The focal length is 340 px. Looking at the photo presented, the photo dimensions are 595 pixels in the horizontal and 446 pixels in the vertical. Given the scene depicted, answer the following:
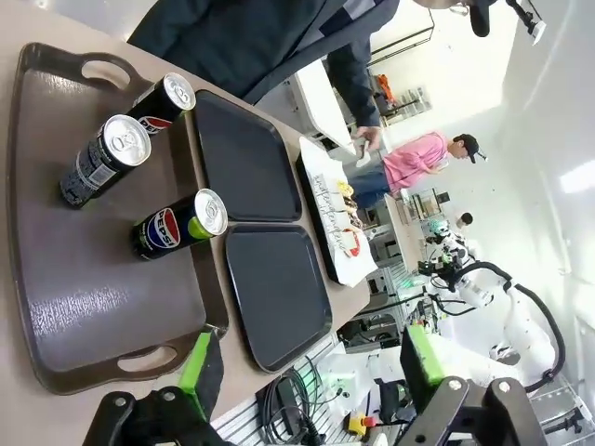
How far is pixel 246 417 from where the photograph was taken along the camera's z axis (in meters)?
0.65

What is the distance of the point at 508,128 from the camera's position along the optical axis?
3.08 meters

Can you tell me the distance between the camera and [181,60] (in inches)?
25.05

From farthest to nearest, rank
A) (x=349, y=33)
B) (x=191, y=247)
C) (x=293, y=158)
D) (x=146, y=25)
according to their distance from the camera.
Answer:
1. (x=293, y=158)
2. (x=349, y=33)
3. (x=146, y=25)
4. (x=191, y=247)

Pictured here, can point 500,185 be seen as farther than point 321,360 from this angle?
Yes

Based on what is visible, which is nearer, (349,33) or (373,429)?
(349,33)

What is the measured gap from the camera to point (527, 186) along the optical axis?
2.96 m

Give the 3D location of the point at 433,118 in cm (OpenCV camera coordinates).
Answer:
(164.7, -131.9, 370.4)

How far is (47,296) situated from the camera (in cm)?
26.1

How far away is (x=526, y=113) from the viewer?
2.62 metres

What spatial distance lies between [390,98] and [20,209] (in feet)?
13.77

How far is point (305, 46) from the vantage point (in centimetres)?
65.4

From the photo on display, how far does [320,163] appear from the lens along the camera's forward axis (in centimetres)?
94.5

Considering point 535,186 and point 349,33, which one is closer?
point 349,33

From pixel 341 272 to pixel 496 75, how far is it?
335.8 cm

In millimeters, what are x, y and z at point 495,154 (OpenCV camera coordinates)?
(2225, -817, 3267)

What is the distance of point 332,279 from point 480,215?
3.14m

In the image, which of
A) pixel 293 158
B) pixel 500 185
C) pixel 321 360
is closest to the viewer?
pixel 293 158

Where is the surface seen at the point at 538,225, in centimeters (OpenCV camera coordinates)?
(249.9, -2.4, 286.6)

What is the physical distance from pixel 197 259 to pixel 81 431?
28.2cm

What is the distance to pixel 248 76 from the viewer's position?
69.1 centimetres

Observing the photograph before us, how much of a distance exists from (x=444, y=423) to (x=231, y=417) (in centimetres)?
66.8

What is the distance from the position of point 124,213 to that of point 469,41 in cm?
379.7
